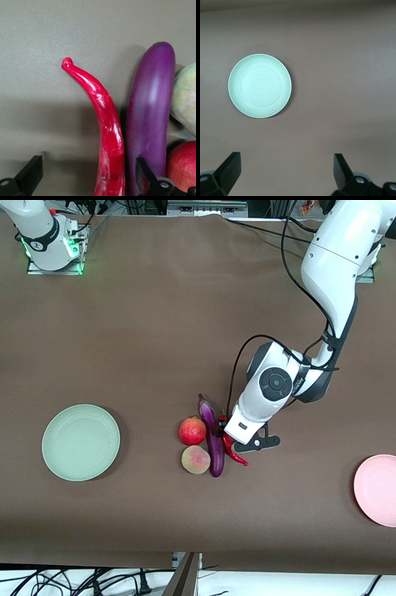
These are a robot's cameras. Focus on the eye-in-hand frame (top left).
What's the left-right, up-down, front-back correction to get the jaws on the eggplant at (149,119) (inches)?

2.2in to the right / 1.8in up / 0.7in back.

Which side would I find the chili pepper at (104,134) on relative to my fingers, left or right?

Right.

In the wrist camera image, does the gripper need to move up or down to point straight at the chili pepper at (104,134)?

Up.

